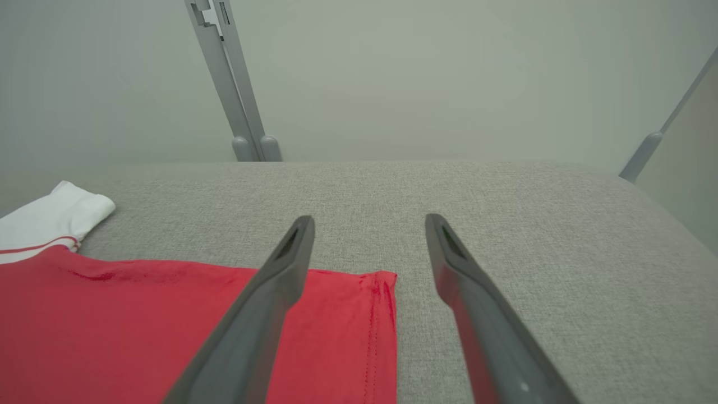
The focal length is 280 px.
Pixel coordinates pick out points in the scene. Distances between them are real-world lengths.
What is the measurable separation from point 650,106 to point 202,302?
2.981 feet

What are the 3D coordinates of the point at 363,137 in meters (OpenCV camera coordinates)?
(0.013, -0.147, 0.645)

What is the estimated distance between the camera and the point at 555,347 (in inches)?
6.66

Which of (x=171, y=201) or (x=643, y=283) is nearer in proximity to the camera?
(x=643, y=283)

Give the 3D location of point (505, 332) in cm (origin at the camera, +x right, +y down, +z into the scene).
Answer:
(3.4, 3.1, 6.4)

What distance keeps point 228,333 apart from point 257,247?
0.175 metres

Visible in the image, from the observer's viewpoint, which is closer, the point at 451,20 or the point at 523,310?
the point at 523,310

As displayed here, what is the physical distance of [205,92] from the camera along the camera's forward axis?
577mm

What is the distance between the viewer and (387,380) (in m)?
0.154

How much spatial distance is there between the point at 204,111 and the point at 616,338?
72.3 cm

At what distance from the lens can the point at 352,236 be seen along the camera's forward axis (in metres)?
0.238

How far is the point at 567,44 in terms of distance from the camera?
0.514 meters

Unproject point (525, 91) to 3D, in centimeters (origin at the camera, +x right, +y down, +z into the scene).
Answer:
(35.0, -22.9, 57.3)

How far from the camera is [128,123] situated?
617 millimetres

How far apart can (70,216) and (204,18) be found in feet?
1.356

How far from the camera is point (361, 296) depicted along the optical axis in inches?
7.55

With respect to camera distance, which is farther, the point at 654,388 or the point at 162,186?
the point at 162,186

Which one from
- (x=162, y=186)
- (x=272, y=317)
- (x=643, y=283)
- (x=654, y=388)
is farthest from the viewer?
(x=162, y=186)

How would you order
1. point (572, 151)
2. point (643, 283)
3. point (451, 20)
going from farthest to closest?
point (572, 151)
point (451, 20)
point (643, 283)

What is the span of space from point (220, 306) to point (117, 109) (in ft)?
2.164

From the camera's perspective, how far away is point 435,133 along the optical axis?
2.089 feet

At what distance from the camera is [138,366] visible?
16.0cm

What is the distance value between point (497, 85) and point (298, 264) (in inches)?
24.59
